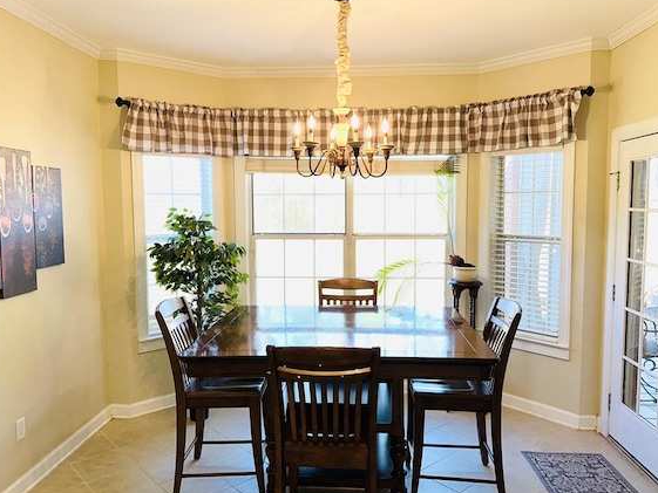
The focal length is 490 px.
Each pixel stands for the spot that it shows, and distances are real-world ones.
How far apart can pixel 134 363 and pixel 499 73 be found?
3.51m

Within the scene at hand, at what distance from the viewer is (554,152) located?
3.52m

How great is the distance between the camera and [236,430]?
135 inches

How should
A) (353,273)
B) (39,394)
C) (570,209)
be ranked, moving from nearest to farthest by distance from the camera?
(39,394) < (570,209) < (353,273)

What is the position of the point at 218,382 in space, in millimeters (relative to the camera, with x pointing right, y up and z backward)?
(-628, -775, -2798)

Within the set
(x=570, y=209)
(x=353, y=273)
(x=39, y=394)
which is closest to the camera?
(x=39, y=394)

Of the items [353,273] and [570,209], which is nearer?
[570,209]

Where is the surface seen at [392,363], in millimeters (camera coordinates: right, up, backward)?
(295, -546, -2296)

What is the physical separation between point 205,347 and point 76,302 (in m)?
1.31

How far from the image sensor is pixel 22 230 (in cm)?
267

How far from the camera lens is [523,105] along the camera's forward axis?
351cm

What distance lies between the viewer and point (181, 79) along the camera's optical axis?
3736 mm

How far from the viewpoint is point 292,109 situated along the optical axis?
392 centimetres

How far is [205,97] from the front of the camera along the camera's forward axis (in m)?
3.86

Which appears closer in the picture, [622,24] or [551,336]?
[622,24]

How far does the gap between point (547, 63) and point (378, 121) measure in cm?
125

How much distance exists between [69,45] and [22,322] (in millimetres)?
1773

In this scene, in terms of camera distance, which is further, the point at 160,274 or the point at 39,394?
the point at 160,274

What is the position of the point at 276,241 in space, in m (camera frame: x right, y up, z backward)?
(-0.45, 0.04, -4.16)

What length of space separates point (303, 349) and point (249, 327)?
90 centimetres

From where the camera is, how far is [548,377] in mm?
3613

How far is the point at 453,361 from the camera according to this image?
2.27 m

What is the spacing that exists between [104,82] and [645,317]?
3.86 metres
